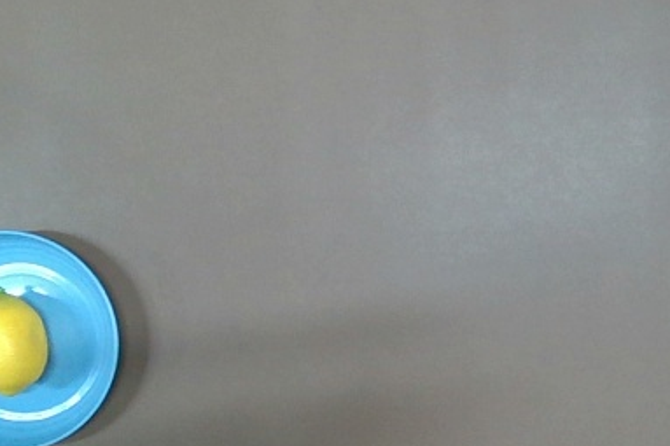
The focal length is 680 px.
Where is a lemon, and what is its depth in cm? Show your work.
Pixel: (4, 343)
Edge pixels: (5, 294), (5, 394)
Span in pixels = 394 - 294 = 100 px
Real span ≈ 8.5 cm
Depth = focal length · real span / span in pixels = 680 · 8.5 / 100 = 57.8 cm
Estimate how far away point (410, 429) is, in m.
0.623
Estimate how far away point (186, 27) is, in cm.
60.6
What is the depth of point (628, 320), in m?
0.618
